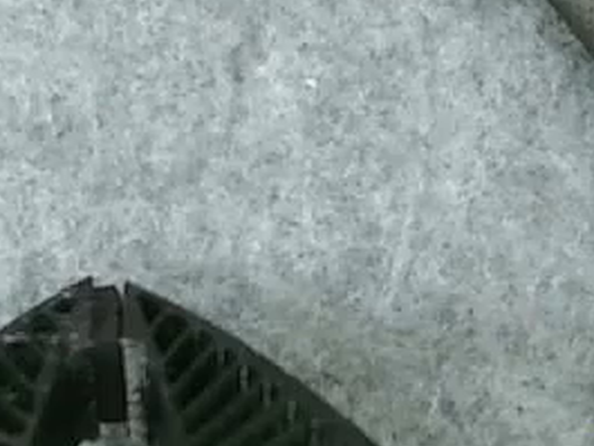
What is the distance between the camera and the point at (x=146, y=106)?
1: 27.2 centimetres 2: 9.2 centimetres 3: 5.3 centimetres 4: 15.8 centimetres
4
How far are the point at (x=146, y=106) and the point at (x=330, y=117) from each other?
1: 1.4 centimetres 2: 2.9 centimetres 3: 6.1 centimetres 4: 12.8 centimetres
2
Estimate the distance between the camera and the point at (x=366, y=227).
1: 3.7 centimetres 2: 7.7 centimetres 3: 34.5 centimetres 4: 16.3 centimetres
4
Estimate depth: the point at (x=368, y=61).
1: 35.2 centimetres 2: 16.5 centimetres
2
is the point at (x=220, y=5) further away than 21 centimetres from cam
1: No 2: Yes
1
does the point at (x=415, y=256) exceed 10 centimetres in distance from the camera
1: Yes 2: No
1
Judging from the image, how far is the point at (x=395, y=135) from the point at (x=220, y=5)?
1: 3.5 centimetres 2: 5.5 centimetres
1
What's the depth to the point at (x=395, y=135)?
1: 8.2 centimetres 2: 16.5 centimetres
2
